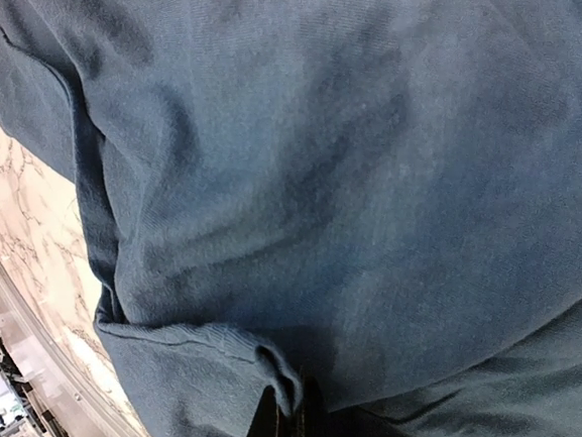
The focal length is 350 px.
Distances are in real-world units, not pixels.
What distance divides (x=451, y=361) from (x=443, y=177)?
0.047 m

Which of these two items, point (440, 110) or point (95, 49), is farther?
point (95, 49)

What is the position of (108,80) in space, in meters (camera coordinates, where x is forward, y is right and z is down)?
(0.111, -0.068, -0.052)

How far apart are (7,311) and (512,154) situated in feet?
2.299

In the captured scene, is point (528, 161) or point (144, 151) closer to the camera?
point (528, 161)

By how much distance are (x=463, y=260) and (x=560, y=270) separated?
2.5cm

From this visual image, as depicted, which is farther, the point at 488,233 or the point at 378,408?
the point at 378,408

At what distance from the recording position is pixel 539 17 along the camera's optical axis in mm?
50

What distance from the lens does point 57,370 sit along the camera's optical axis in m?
0.346

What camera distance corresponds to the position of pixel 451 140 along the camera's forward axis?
2.75 inches

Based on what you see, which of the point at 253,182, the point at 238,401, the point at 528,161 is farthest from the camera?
the point at 238,401

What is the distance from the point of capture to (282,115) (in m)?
0.082

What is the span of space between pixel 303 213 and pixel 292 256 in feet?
0.044

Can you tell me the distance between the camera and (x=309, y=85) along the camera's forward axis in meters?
0.077

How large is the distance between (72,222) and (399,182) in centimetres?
19.1

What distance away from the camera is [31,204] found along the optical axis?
0.725ft

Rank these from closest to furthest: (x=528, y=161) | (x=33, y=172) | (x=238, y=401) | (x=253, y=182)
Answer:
(x=528, y=161), (x=253, y=182), (x=238, y=401), (x=33, y=172)

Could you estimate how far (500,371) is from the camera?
7.6 centimetres

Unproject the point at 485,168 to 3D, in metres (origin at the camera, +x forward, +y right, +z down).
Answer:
(0.068, 0.043, -0.011)

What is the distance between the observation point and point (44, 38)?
135mm

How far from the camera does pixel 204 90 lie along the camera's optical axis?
0.092 meters

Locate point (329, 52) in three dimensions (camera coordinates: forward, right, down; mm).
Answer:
(73, 9, -38)

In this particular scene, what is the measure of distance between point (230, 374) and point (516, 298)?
9.0 centimetres
